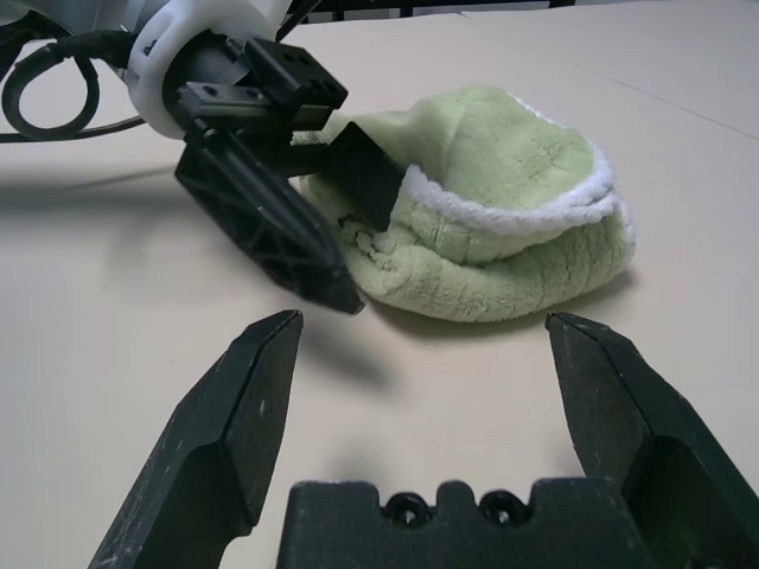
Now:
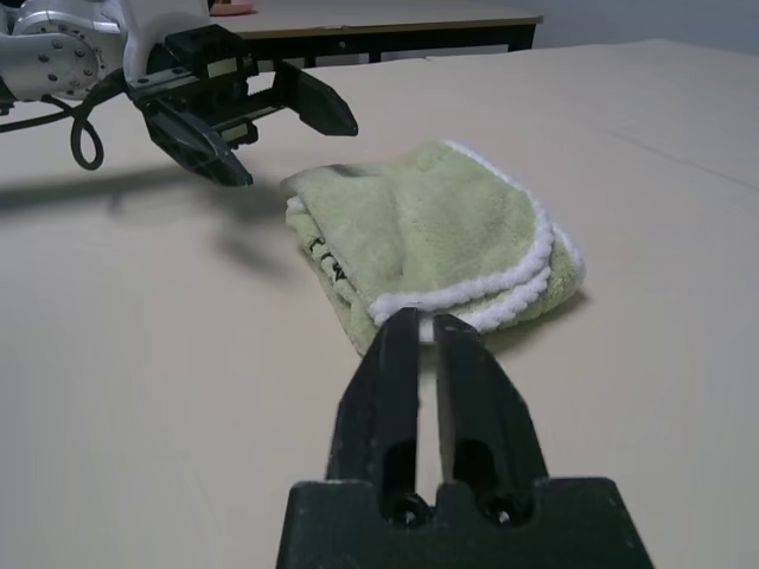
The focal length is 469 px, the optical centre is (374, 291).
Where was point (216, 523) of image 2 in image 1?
hidden
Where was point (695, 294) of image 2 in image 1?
[757, 282]
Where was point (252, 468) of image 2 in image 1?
hidden
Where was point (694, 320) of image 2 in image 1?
[756, 312]
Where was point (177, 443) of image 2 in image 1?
hidden
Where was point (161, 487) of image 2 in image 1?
hidden
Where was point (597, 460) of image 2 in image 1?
hidden
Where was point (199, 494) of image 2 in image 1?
hidden
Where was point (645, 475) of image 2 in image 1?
hidden
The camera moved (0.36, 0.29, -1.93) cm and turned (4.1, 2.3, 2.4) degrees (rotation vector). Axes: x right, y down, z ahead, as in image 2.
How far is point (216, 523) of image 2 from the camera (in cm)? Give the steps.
In image 1: hidden, so can't triangulate
Depth ≈ 14.8 cm
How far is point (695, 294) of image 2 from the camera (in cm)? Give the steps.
In image 1: (757, 282)
Lens distortion: small
Corrected for the turn = (757, 282) rotated by (-4.1, -2.3, -2.4) degrees = (727, 300)
Disparity in x = 727 - 695 = 32 px
Pixels from centre = 727 - 374 = 353 px
Depth = (focal length · move right - pixels from centre · move ahead) / disparity = (469 · 0.36 - 353 · (-1.93)) / 32 = (168.84 - (-681.29)) / 32 = 850.13 / 32 = 26.6 cm
